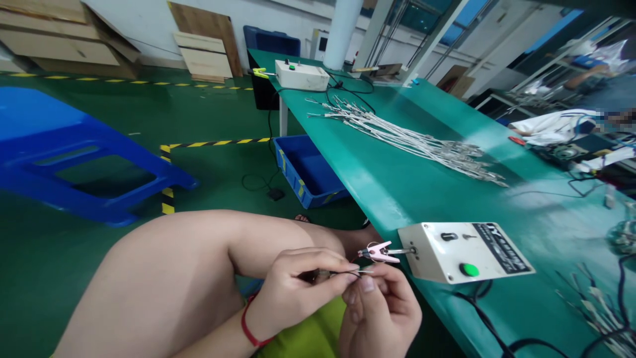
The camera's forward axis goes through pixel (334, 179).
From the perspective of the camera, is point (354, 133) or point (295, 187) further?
point (295, 187)

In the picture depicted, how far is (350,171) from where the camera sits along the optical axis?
1.125ft

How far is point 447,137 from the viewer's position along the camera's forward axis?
100.2 centimetres

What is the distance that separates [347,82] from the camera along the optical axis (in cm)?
69.9

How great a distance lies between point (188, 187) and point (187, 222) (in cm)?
91.1

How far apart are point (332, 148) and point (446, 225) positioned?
0.960 feet

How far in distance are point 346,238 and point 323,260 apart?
220 millimetres

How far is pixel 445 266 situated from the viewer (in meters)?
0.191

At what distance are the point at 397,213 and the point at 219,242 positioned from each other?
301 millimetres

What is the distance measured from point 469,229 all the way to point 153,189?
1.190 m

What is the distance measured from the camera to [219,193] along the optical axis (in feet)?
3.094

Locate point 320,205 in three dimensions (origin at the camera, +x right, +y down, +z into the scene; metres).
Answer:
(-0.089, 0.220, 0.994)

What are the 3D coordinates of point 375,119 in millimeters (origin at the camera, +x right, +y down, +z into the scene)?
(128, -243, 483)

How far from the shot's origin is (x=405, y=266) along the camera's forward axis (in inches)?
9.41

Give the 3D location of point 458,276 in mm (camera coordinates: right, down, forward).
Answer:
(148, 155, 187)

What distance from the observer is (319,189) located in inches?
42.19

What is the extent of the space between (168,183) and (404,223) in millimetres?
1103

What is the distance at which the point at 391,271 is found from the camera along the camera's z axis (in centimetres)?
17.9

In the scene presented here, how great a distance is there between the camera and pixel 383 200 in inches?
12.16
